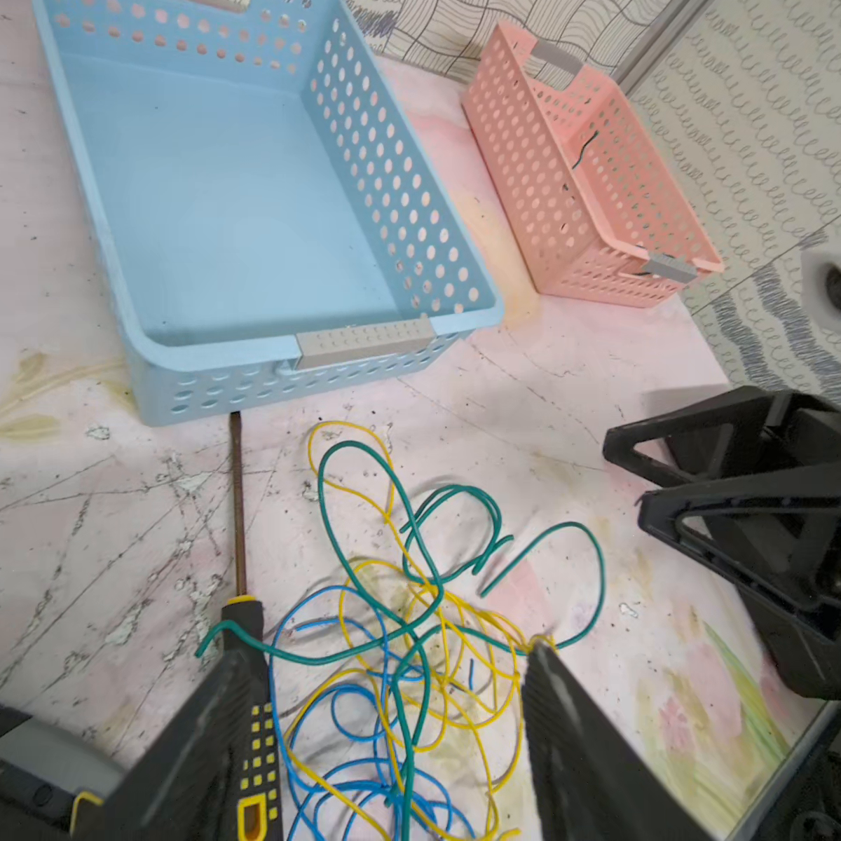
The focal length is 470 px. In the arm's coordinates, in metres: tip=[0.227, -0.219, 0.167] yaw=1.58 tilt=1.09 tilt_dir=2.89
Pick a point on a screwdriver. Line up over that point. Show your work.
Screwdriver: at (258, 783)
Spot straight below the gripper: (233, 704)
Offset right in the picture ~ 0.009 m
Offset up in the picture ~ -0.025 m
Picture right, in the arm's axes = (cos(yaw), sin(yaw)) = (cos(1.58), sin(1.58)) = (-0.009, 1.000)
Picture up, in the arm's axes = (-sin(yaw), cos(yaw)) = (-1.000, -0.009)
Move = offset right * picture right + offset up * picture up = 0.009 * (-0.009, 1.000) + (-0.025) * (-1.000, -0.009) = (0.025, 0.009) m
Goal = tip + move = (0.227, -0.219) + (0.025, 0.009) = (0.252, -0.210) m
Length of the move = sqrt(0.025**2 + 0.009**2) = 0.027 m
Already lined up (within 0.02 m)? 0.027 >= 0.02, so no
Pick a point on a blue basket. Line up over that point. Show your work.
Blue basket: at (291, 261)
Spot straight below the gripper: (233, 704)
Offset right in the picture ~ -0.005 m (measured parallel to the ground, though from here the point appears right of the landing spot)
Offset up in the picture ~ 0.253 m
Picture right, in the arm's axes = (cos(yaw), sin(yaw)) = (cos(1.58), sin(1.58)) = (-0.009, 1.000)
Picture up, in the arm's axes = (-sin(yaw), cos(yaw)) = (-1.000, -0.009)
Move = offset right * picture right + offset up * picture up = -0.005 * (-0.009, 1.000) + 0.253 * (-1.000, -0.009) = (-0.253, -0.007) m
Goal = tip + move = (0.227, -0.219) + (-0.253, -0.007) = (-0.026, -0.226) m
Length of the move = sqrt((-0.253)**2 + (-0.007)**2) = 0.253 m
Already lined up (within 0.02 m)? 0.253 >= 0.02, so no
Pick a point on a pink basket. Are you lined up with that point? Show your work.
Pink basket: at (614, 243)
Spot straight below the gripper: (233, 704)
Offset right in the picture ~ 0.246 m
Offset up in the picture ~ 0.317 m
Picture right, in the arm's axes = (cos(yaw), sin(yaw)) = (cos(1.58), sin(1.58)) = (-0.009, 1.000)
Picture up, in the arm's axes = (-sin(yaw), cos(yaw)) = (-1.000, -0.009)
Move = offset right * picture right + offset up * picture up = 0.246 * (-0.009, 1.000) + 0.317 * (-1.000, -0.009) = (-0.319, 0.243) m
Goal = tip + move = (0.227, -0.219) + (-0.319, 0.243) = (-0.092, 0.024) m
Length of the move = sqrt((-0.319)**2 + 0.243**2) = 0.401 m
Lined up (within 0.02 m)? 0.401 >= 0.02, so no
